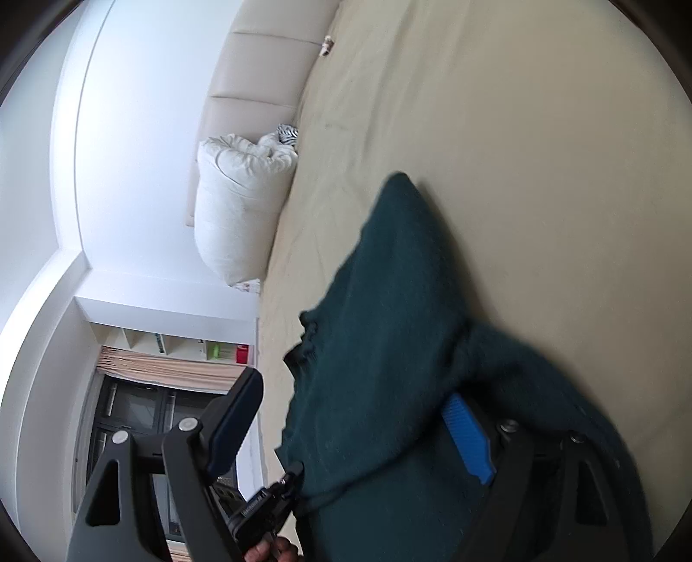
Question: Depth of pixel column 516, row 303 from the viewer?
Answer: The depth is 9.8 centimetres.

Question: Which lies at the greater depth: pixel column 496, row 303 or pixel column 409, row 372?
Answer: pixel column 409, row 372

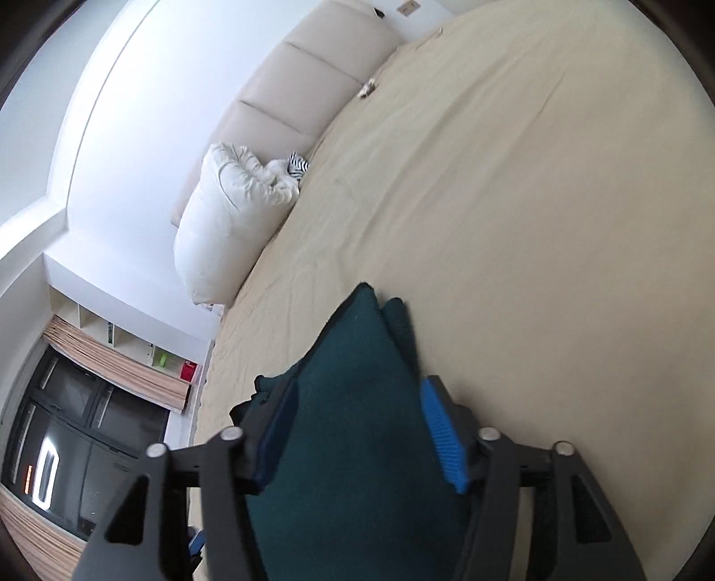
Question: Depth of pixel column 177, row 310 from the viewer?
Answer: The depth is 184.4 centimetres.

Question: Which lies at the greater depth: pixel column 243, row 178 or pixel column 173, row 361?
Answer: pixel column 173, row 361

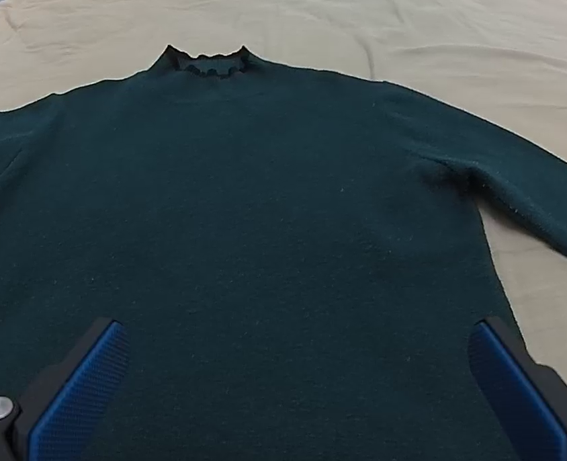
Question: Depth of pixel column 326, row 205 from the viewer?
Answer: The depth is 33.2 centimetres.

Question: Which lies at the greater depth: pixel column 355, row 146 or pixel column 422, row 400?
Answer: pixel column 355, row 146

